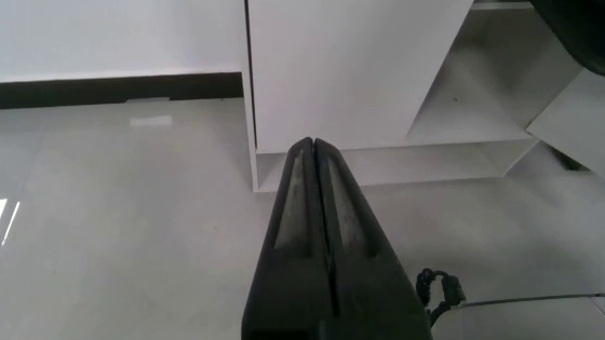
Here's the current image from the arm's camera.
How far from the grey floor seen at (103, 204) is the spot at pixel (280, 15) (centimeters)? Looks like 40.7 cm.
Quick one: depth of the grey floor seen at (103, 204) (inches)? About 20.9 in.
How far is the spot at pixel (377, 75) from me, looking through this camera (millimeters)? Somewhere near 394 mm.
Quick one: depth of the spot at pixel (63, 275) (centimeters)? About 47.2 cm from the camera.
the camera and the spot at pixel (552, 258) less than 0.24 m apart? no
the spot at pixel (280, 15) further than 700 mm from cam no
